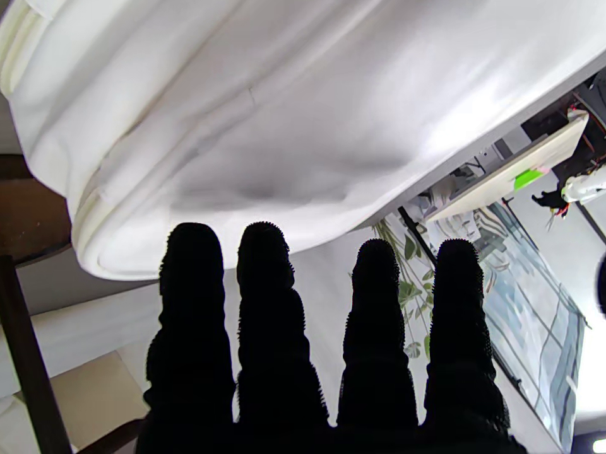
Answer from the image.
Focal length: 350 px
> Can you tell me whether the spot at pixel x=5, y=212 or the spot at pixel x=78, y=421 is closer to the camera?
spot at pixel x=5, y=212
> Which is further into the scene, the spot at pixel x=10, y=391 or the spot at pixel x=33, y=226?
spot at pixel x=10, y=391
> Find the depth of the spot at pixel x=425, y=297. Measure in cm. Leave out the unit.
98
